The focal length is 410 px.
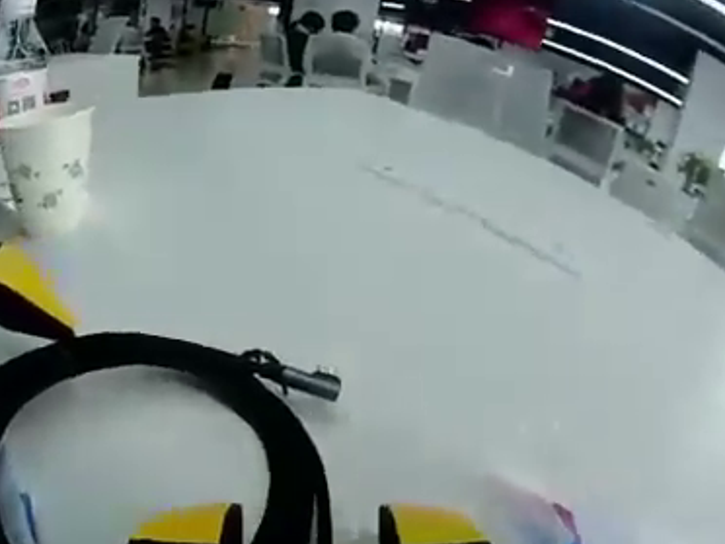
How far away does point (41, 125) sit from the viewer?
0.586ft

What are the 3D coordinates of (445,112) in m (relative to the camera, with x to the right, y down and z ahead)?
(0.292, -0.546, 1.323)

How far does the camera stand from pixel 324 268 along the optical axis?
0.26 m

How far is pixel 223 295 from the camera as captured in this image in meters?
0.21

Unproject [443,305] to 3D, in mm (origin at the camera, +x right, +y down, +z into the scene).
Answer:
(50, 20, 253)

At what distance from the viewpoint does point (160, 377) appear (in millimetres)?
157

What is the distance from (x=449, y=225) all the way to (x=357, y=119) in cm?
40.9

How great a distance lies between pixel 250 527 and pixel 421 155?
53.6 cm

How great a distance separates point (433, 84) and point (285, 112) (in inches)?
32.46

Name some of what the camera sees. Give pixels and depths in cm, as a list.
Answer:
- paper cup (45, 166): 19.4 cm

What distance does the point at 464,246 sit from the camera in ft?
1.10

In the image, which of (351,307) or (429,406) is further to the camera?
(351,307)

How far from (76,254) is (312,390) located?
0.18 meters

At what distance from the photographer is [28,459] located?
0.338ft

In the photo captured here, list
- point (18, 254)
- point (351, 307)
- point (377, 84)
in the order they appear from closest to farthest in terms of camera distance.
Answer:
point (18, 254)
point (351, 307)
point (377, 84)

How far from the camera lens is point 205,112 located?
58.8 cm

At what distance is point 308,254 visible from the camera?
0.27 metres

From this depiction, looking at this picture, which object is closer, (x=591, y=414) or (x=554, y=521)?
(x=554, y=521)
